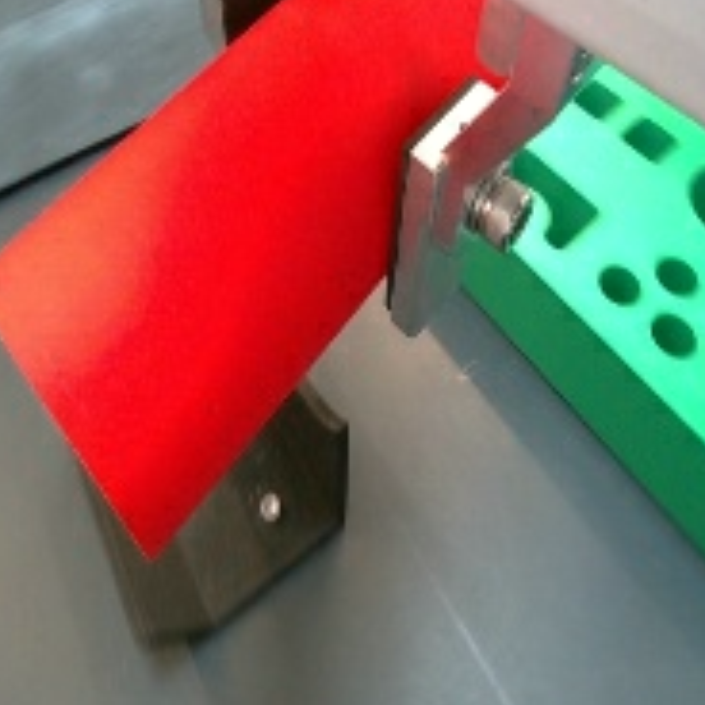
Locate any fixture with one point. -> (231, 523)
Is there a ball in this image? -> no
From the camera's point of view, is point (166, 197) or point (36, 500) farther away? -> point (36, 500)
